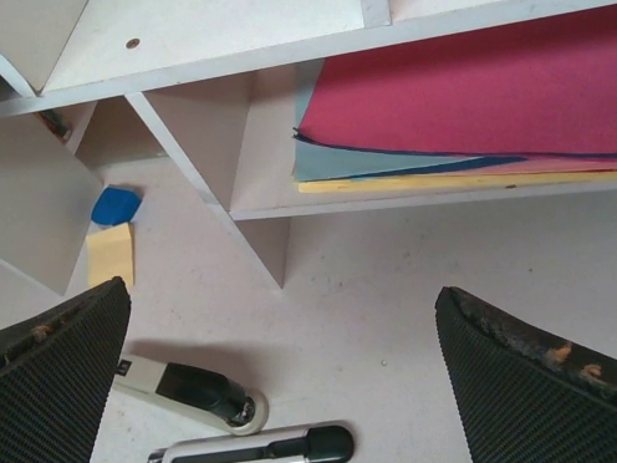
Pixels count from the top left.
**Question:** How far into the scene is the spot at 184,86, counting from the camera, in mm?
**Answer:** 291 mm

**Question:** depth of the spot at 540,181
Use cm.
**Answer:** 28.8 cm

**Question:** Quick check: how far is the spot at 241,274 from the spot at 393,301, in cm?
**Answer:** 14.4 cm

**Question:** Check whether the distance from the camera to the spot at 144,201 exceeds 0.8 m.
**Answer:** nope

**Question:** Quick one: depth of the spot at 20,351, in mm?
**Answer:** 89 mm

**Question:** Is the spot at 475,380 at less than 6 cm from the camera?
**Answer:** nope

